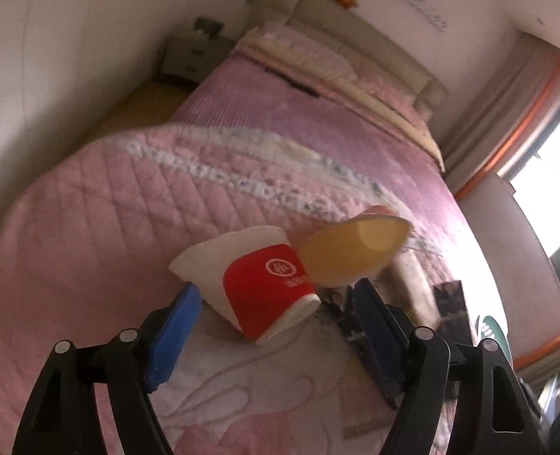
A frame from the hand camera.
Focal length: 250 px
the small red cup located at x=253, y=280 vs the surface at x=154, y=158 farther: surface at x=154, y=158
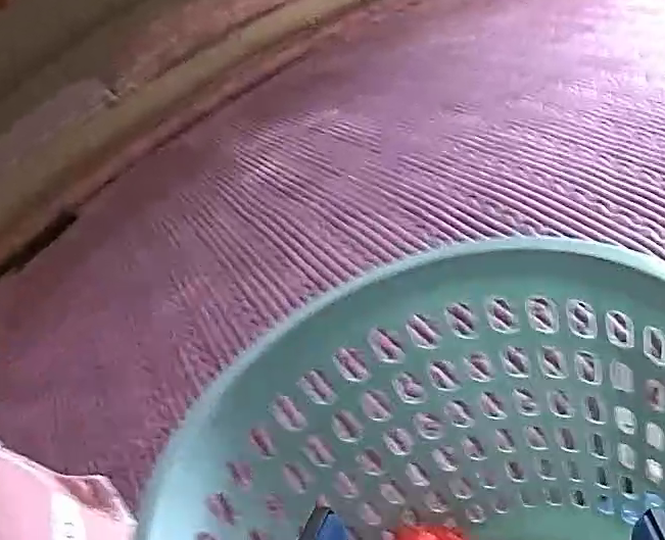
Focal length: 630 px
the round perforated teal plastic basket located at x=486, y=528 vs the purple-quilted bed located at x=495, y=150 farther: purple-quilted bed
